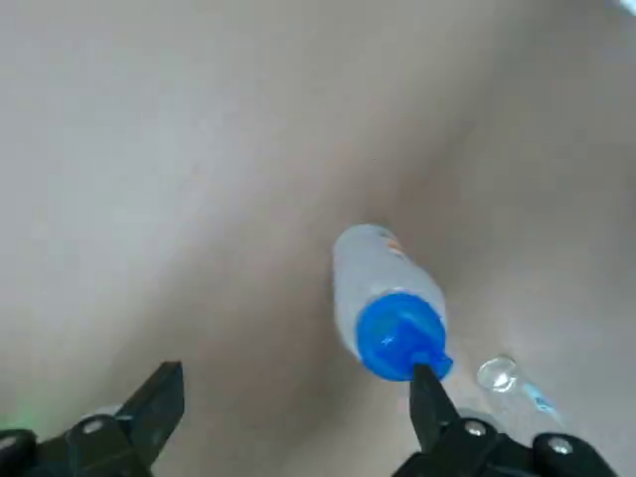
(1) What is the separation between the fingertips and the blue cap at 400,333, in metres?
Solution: About 0.109 metres
